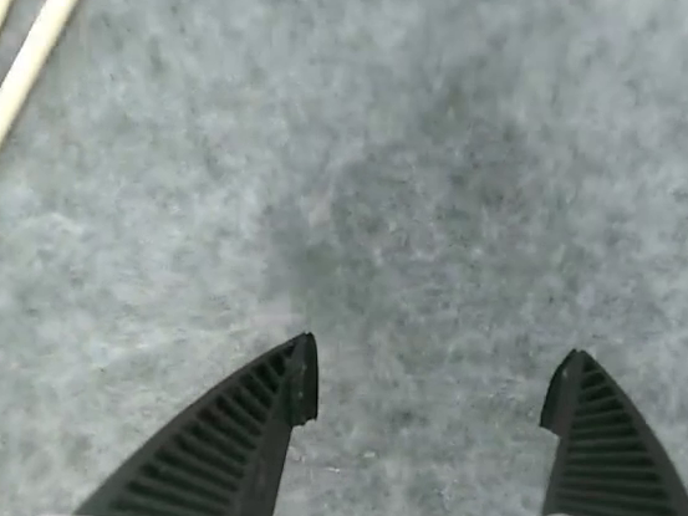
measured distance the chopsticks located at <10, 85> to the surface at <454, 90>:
118 millimetres
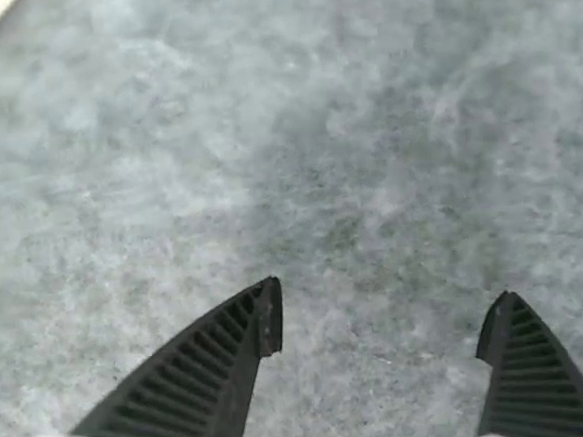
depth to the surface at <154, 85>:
123 millimetres
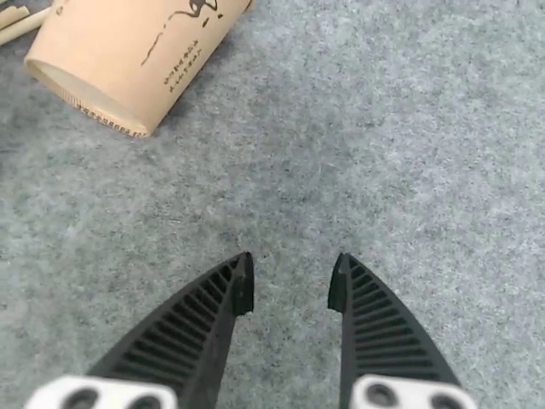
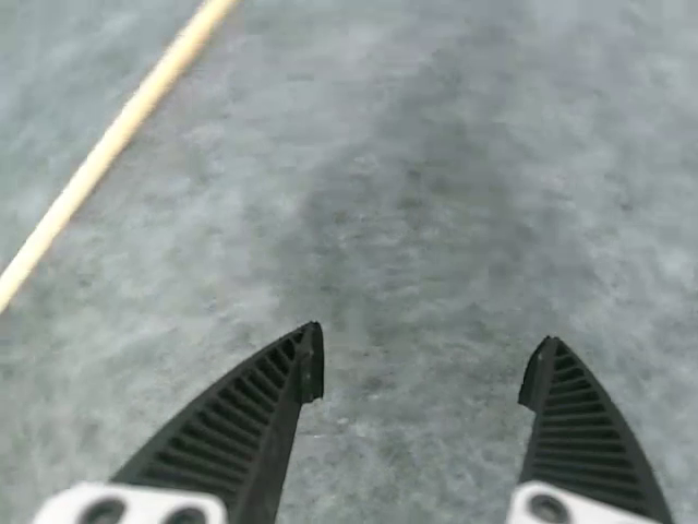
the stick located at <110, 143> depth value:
151 millimetres
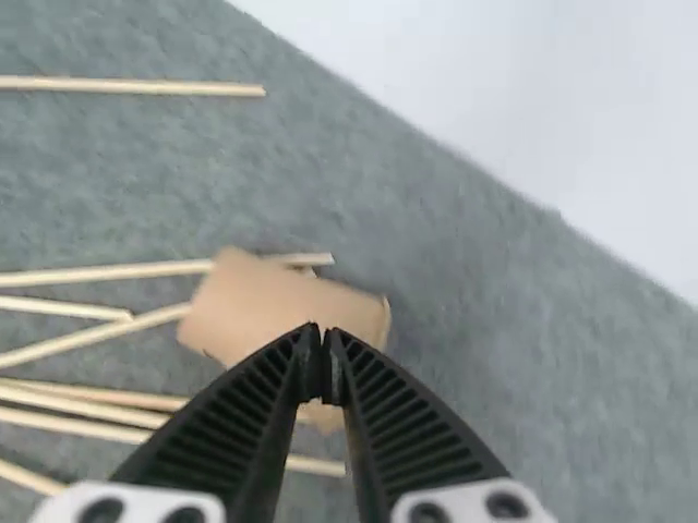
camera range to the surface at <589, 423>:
354 millimetres
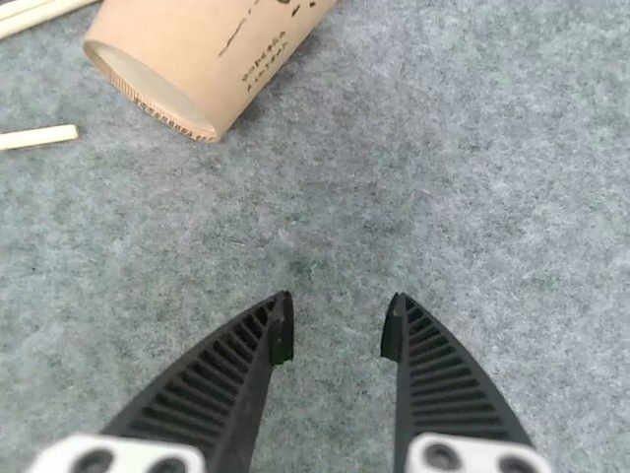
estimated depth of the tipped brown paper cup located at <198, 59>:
139 millimetres
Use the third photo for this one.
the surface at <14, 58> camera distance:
195 millimetres
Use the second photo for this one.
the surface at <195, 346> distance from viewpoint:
99 millimetres
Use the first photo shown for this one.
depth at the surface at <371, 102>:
143 millimetres
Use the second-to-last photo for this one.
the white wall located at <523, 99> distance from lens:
308 millimetres
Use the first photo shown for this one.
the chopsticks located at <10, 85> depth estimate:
153 millimetres
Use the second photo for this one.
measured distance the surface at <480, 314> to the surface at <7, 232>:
126 millimetres
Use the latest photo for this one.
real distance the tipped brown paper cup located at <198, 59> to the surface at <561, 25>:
187 millimetres
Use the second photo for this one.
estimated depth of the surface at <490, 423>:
81 millimetres
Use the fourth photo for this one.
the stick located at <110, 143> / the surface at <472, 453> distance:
141 millimetres
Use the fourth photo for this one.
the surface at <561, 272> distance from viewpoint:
138 millimetres
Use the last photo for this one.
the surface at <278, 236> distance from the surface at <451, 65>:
117 millimetres
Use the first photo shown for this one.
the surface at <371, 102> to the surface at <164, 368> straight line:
88 millimetres
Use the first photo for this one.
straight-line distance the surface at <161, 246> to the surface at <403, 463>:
85 millimetres
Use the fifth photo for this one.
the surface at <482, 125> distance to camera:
339 millimetres
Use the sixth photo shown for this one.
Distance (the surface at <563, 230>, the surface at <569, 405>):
70 millimetres
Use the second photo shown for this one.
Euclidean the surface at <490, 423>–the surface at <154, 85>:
104 millimetres
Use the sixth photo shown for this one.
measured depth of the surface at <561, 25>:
224 millimetres
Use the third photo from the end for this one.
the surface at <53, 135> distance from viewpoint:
153 millimetres
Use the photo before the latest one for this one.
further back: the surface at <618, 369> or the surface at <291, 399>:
The surface at <618, 369>
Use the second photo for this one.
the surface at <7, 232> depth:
133 millimetres
